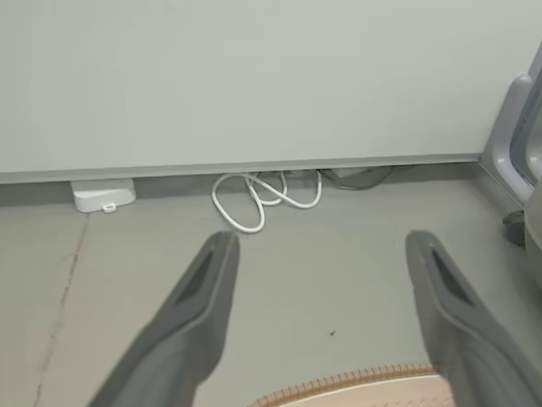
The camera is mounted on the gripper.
Q1. Which one is closer up, point (44, 159) or point (369, 348)? Answer in a sentence.
A1. Pretty sure it's point (369, 348).

Q2. What distance separates point (351, 145) from the camera? Roughly is fine. Tell me briefly.
A2. Roughly 0.77 m from the viewpoint.

Q3. How far apart are point (351, 145) and point (465, 239) in real space, point to point? Roughly is fine. Tell me briefly.
A3. Straight line: 0.26 m.

